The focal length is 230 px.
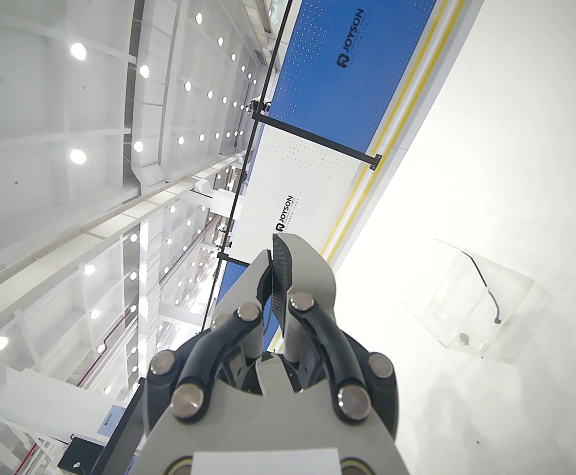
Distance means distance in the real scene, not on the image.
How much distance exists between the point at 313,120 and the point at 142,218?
365.8cm

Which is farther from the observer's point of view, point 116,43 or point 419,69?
point 116,43

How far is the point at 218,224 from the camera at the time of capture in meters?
6.71

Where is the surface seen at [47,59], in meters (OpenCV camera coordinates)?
(-2.712, -2.036, 2.118)

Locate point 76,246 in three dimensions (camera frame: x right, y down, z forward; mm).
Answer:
(-2990, 148, 2943)

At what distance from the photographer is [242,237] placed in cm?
210.6

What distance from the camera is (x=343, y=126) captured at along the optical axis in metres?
1.86

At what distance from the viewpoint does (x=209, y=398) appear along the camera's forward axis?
2.46 inches

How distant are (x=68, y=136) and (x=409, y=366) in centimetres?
424.4

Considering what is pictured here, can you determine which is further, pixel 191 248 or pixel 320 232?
pixel 191 248

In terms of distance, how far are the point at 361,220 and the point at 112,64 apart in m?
4.24

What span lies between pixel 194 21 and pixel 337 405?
665.6 cm

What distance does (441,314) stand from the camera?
29.2cm

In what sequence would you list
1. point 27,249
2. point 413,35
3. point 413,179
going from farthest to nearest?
1. point 27,249
2. point 413,35
3. point 413,179

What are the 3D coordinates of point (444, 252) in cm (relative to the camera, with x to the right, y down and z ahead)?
(21.9, 2.4, 32.0)

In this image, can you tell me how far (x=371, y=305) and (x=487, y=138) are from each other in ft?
1.09

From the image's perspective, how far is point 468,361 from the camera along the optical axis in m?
0.24

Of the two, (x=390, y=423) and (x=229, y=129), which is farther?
(x=229, y=129)

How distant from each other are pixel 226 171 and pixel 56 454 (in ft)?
21.61

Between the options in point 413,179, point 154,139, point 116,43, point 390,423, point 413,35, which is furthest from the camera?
point 154,139

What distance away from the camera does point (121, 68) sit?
3224mm

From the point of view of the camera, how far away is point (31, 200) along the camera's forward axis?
8.073ft

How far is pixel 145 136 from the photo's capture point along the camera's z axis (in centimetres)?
423.4
